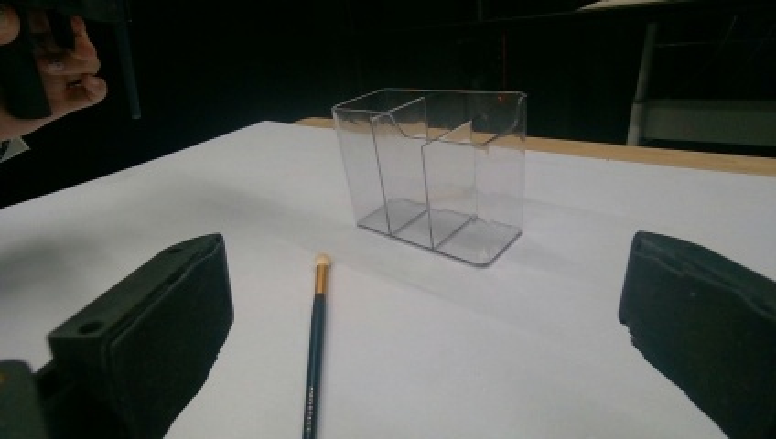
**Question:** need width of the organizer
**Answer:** Probably around 13.3 centimetres.

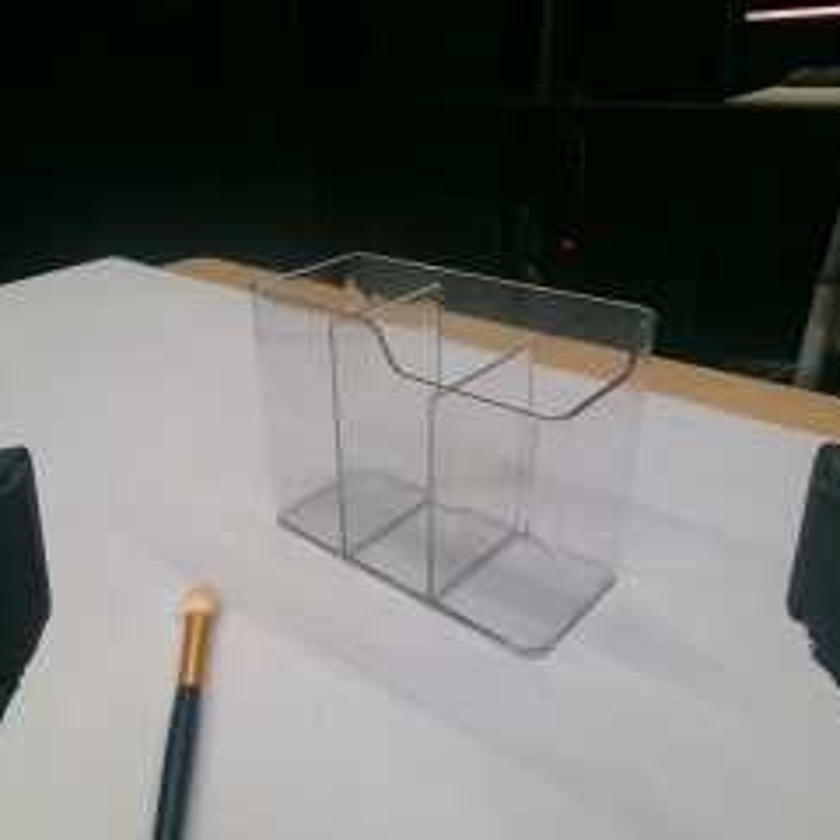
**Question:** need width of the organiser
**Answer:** Probably around 13.5 centimetres.

